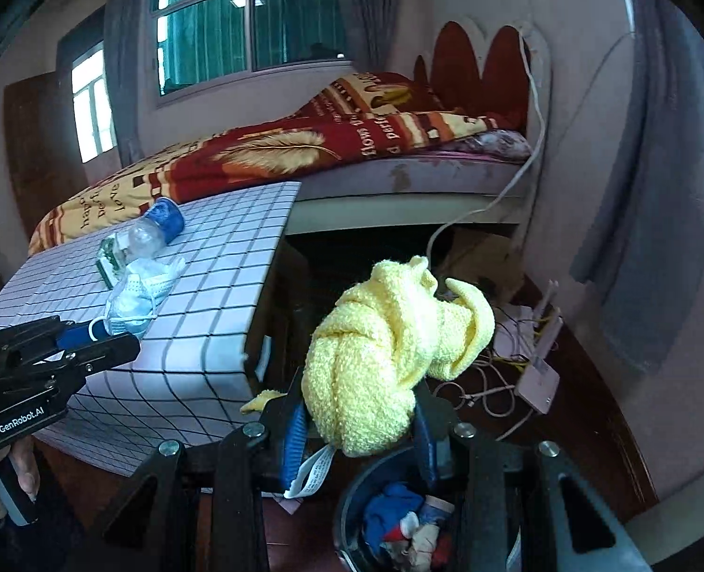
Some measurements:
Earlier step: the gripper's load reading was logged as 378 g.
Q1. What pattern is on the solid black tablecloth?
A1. It isn't solid black; it's white with a dark grid.

Q2. How much distance separates the camera from the dark round trash bin at (349, 517), in metres?
A2. 0.273 m.

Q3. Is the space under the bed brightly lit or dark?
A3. Dark and shadowy.

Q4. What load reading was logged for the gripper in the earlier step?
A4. The logged load reading was 378 g.

Q5. What's the range from the camera to the spot at (547, 317), in metres?
A5. 0.763 m.

Q6. Give the depth of the knotted yellow cloth at (381, 352) relative to the camera. Use metres.
A6. 0.084 m.

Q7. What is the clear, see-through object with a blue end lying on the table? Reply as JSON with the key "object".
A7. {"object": "plastic bottle"}

